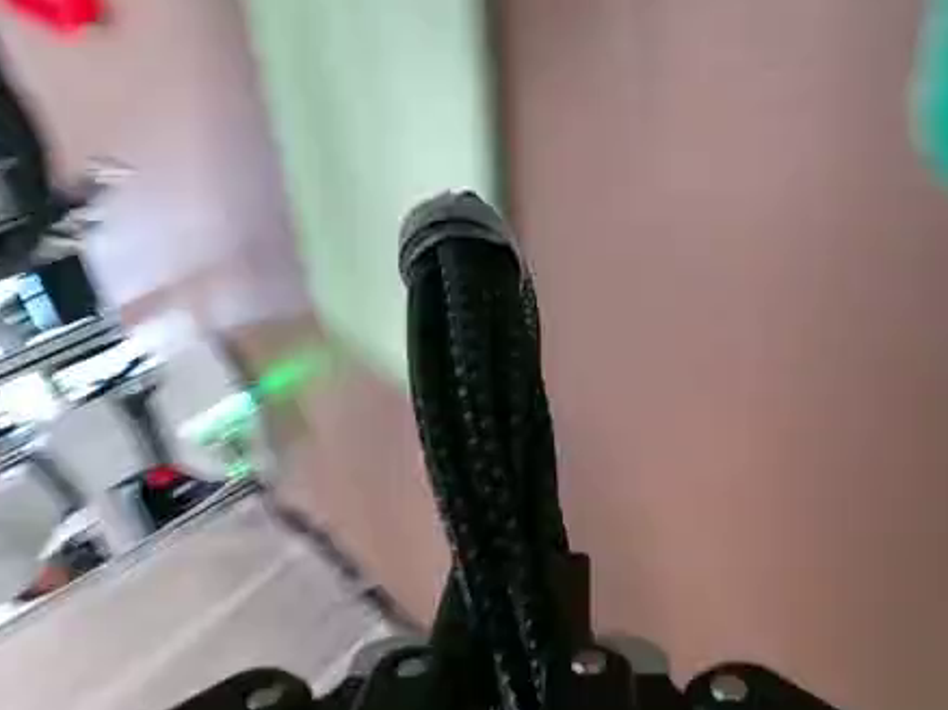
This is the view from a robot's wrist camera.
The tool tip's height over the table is 22.9 cm.
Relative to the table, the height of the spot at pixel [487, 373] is 22.4 cm.
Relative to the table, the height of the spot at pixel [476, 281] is 21.6 cm.
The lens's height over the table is 29.2 cm.
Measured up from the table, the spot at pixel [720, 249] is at 0.0 cm.
